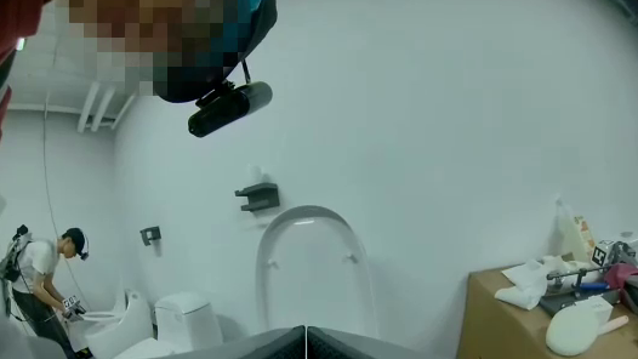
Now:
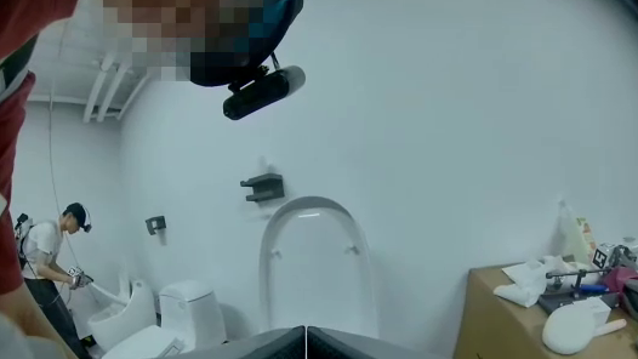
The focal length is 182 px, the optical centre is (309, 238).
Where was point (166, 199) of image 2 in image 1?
[161, 209]
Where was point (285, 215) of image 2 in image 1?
[281, 224]
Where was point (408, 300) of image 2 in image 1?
[408, 306]
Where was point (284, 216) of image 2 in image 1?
[280, 225]
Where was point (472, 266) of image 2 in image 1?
[471, 269]
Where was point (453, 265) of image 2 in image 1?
[451, 269]
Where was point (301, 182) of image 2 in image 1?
[296, 190]
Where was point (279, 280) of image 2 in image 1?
[276, 291]
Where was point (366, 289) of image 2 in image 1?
[366, 298]
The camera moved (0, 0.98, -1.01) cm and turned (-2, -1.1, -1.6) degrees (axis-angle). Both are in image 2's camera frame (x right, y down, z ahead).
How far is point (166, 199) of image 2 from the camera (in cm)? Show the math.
Same point in image 1: (161, 209)
Lens distortion: too large to triangulate
Estimated depth ≈ 114.1 cm
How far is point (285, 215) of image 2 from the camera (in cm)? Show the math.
Same point in image 1: (281, 224)
Lens distortion: small
With the camera's turn undone = (281, 224) rotated by (2, 1.1, 1.6) degrees = (285, 217)
Parallax in y = 217 - 215 = 2 px, too small to triangulate
Estimated depth ≈ 59.6 cm
